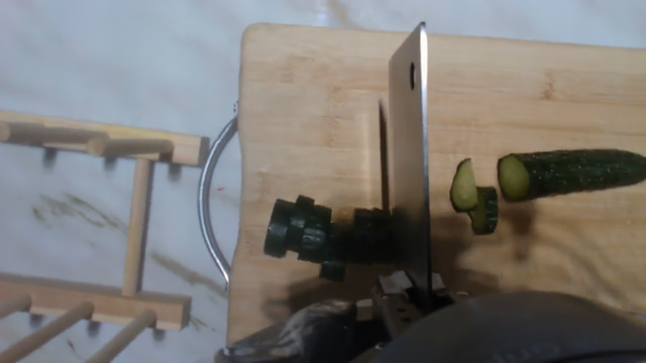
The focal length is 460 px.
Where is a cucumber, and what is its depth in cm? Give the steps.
Position in the image: (561, 171)
Edge pixels: (570, 150), (573, 192)
Size in the image = √((573 - 570)² + (192 - 150)²) = 42 px
Actual size ≈ 2.6 cm
Distance from the camera = focal length × actual size / size in the image = 460 × 2.6 / 42 = 28.5 cm
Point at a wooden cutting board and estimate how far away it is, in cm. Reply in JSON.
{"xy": [526, 96], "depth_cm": 30.5}
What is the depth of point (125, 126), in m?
0.319
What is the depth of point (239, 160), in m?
0.323
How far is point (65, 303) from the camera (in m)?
0.309
